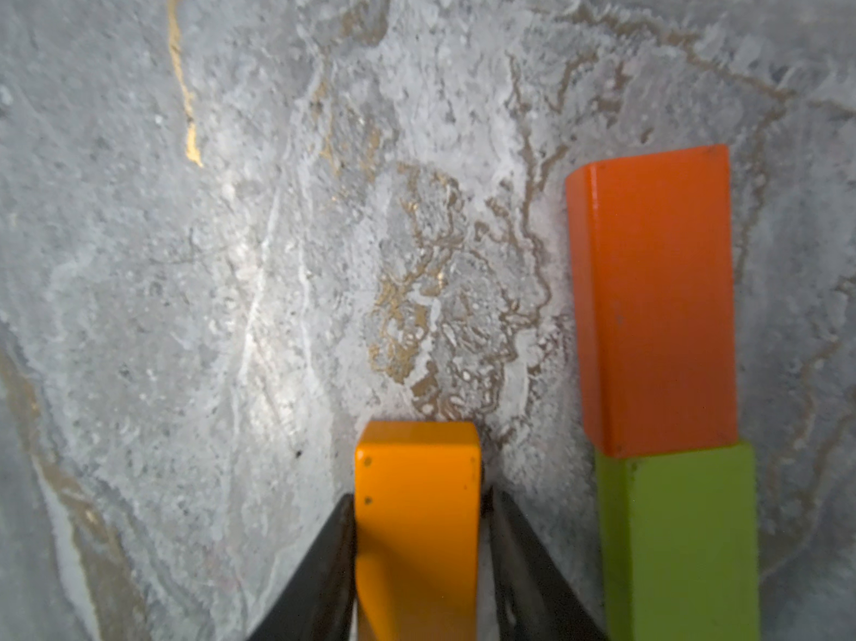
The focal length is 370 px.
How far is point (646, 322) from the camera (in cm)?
7.7
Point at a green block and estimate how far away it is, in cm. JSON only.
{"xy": [678, 501], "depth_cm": 8.0}
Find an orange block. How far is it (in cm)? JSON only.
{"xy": [649, 207], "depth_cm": 7.4}
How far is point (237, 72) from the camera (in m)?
0.084
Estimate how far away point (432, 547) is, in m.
0.080
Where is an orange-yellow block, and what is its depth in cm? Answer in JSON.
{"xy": [417, 460], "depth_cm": 7.9}
